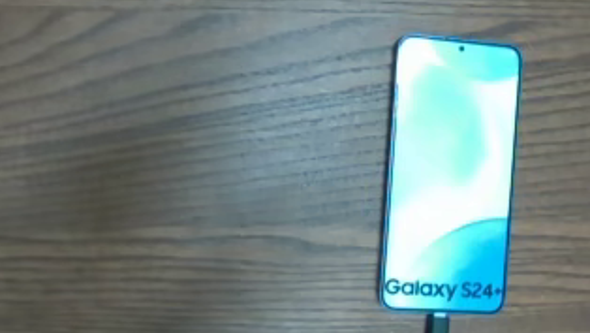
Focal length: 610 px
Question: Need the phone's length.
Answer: roughly 15.6 centimeters

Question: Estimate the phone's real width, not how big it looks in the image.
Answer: roughly 7.4 centimeters

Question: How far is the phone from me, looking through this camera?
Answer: roughly 35.2 centimeters

